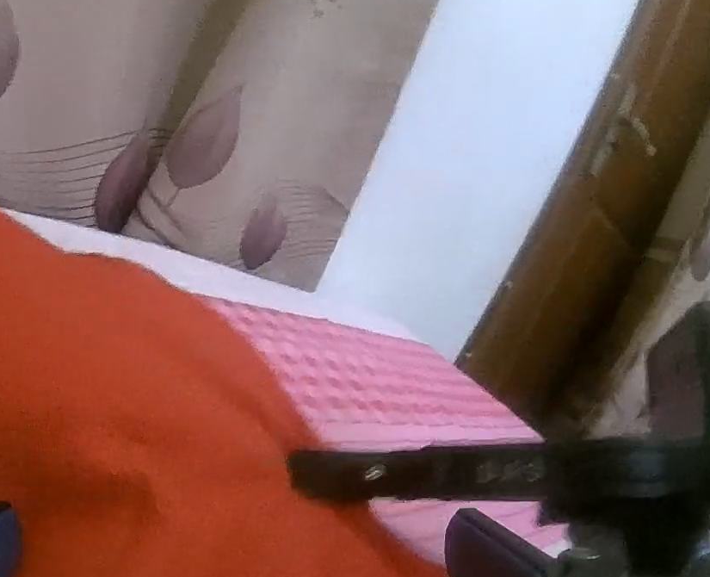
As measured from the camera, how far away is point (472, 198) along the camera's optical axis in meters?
0.843

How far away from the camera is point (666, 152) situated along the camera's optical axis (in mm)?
1201

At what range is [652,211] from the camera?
127.9cm

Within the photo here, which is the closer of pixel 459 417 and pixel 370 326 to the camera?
pixel 459 417

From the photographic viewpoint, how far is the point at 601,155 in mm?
1035

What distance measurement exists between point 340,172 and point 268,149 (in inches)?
4.48

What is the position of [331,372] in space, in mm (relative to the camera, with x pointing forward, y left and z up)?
(470, 17, -62)

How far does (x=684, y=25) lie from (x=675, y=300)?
1.822 feet

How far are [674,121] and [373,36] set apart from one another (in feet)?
2.913

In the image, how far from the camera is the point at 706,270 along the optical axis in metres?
1.250

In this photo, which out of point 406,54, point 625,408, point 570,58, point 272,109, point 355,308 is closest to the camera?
point 272,109

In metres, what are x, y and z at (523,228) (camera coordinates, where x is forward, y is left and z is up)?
(0.976, -0.265, 0.096)

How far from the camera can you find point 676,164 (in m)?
1.260

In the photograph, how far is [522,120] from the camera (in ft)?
2.740

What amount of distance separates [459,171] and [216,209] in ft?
1.223

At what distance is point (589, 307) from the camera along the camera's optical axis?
1280 millimetres

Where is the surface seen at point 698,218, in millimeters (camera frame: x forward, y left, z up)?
(1224, -740, 164)

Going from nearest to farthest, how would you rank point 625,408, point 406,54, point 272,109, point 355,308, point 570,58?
point 272,109 < point 406,54 < point 355,308 < point 570,58 < point 625,408

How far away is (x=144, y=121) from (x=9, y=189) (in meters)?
0.119

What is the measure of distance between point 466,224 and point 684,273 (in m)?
0.657

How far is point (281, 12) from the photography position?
0.454m

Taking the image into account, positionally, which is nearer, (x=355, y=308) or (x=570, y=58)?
(x=355, y=308)

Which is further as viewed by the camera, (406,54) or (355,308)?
(355,308)
